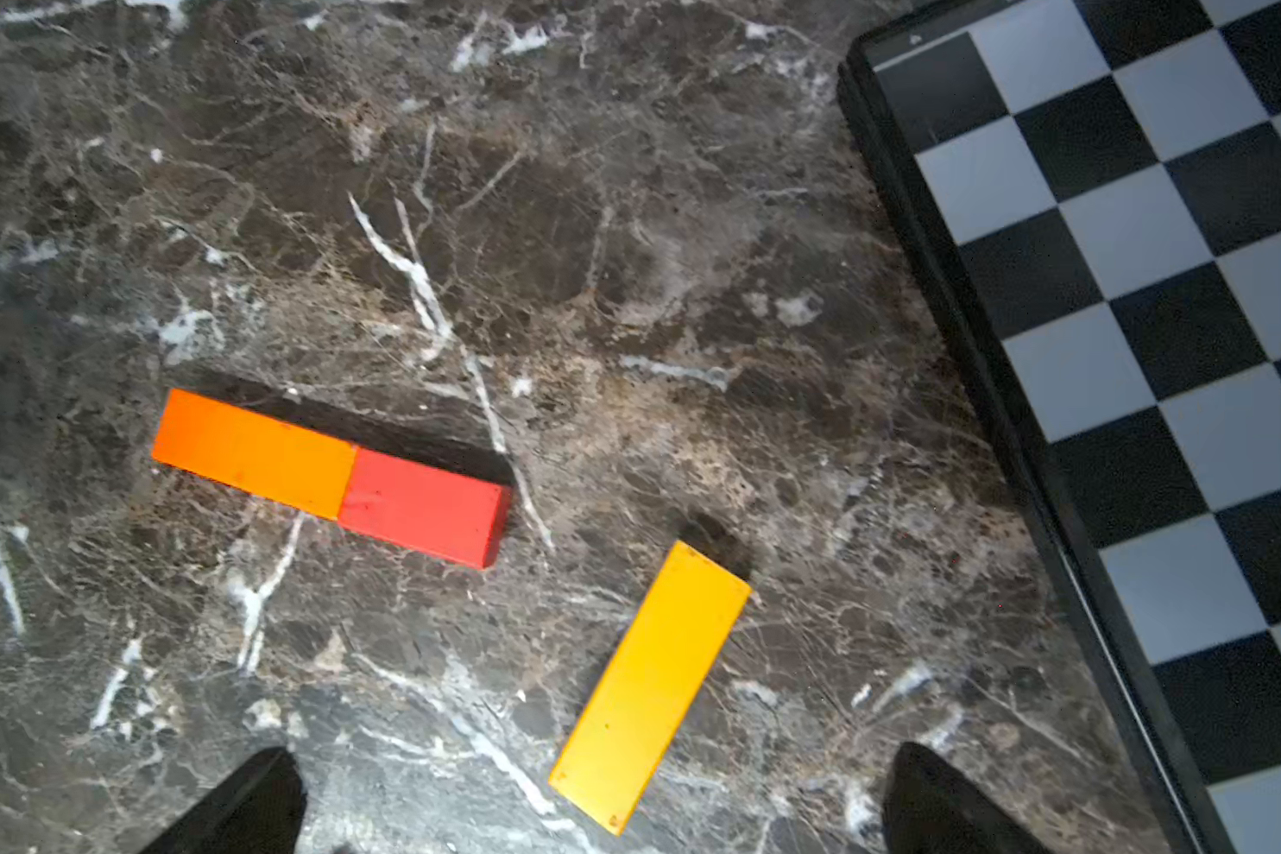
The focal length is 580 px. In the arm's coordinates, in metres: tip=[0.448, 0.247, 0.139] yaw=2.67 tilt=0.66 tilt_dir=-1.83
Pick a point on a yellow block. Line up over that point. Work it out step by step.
Yellow block: at (647, 684)
Going straight down, the gripper lands at: (633, 660)
Offset right in the picture ≈ 0.005 m
Offset up in the picture ≈ -0.008 m
Picture right, in the arm's axes = (cos(yaw), sin(yaw)) = (cos(2.67), sin(2.67)) = (-0.891, 0.454)
Picture up, in the arm's axes = (-sin(yaw), cos(yaw)) = (-0.454, -0.891)
Move = offset right × picture right + offset up × picture up = 0.005 × (-0.891, 0.454) + (-0.008) × (-0.454, -0.891) = (-0.001, 0.009) m
Target = tip + move = (0.448, 0.247) + (-0.001, 0.009) = (0.447, 0.256) m
Length of the move = √((-0.001)² + 0.009²) = 0.009 m
Lined up already (within 0.02 m)? 0.009 < 0.02, so yes
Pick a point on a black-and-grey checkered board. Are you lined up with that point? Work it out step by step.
Black-and-grey checkered board: at (1195, 269)
Going straight down, the gripper lands at: (633, 660)
Offset right in the picture ≈ 0.172 m
Offset up in the picture ≈ 0.115 m
Picture right, in the arm's axes = (cos(yaw), sin(yaw)) = (cos(2.67), sin(2.67)) = (-0.891, 0.454)
Picture up, in the arm's axes = (-sin(yaw), cos(yaw)) = (-0.454, -0.891)
Move = offset right × picture right + offset up × picture up = 0.172 × (-0.891, 0.454) + 0.115 × (-0.454, -0.891) = (-0.205, -0.024) m
Target = tip + move = (0.448, 0.247) + (-0.205, -0.024) = (0.243, 0.223) m
Length of the move = √((-0.205)² + (-0.024)²) = 0.206 m
Lined up (within 0.02 m)? 0.206 ≥ 0.02, so no
